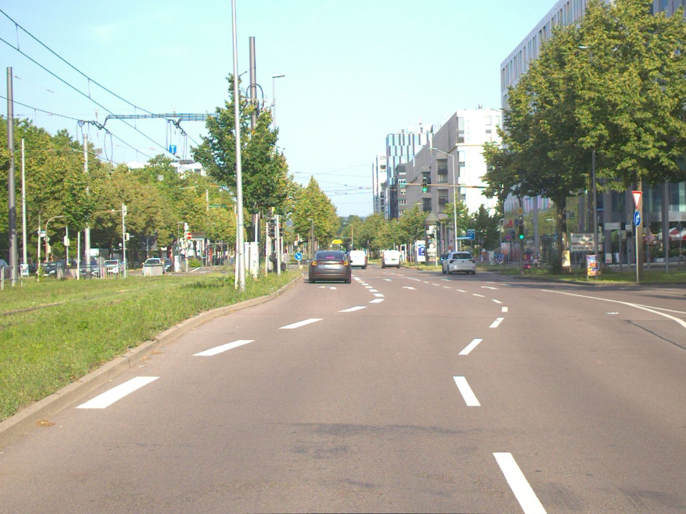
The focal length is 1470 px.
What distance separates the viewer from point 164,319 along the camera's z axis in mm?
24491

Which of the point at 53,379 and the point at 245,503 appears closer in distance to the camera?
the point at 245,503

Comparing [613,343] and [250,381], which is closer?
[250,381]

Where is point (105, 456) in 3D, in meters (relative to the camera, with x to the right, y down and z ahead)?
(-1.66, 1.38, 10.25)

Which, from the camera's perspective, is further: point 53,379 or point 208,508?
point 53,379

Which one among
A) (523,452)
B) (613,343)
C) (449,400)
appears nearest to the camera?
(523,452)

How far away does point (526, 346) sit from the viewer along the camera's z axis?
20740mm

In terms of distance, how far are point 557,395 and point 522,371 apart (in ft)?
9.23

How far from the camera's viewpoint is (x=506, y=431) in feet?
38.3

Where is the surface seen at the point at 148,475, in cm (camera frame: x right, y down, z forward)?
(-123, 138, 934)

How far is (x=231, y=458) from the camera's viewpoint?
1017 centimetres

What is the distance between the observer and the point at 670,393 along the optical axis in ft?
47.6

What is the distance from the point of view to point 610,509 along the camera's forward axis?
8.32 meters

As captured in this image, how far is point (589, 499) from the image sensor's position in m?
8.60

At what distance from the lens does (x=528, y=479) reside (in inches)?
362

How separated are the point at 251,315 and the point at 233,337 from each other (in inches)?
258

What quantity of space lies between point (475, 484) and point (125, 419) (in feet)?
14.1

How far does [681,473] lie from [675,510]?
114 cm

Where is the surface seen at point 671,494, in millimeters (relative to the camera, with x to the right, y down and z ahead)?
(1952, 1403, 8718)

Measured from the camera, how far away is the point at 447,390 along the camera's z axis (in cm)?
1488

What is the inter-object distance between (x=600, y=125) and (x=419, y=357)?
3981 centimetres

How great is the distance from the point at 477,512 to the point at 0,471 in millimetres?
3244

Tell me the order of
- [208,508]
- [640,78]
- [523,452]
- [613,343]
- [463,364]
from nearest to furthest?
1. [208,508]
2. [523,452]
3. [463,364]
4. [613,343]
5. [640,78]
